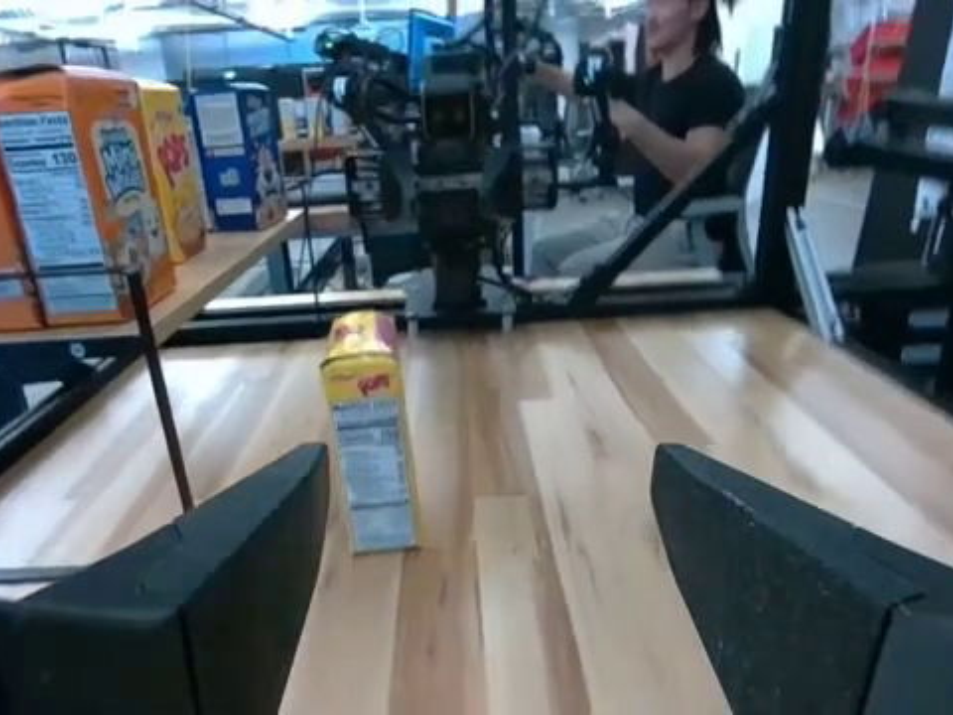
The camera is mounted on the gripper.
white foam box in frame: No.
yellow box visible: Yes.
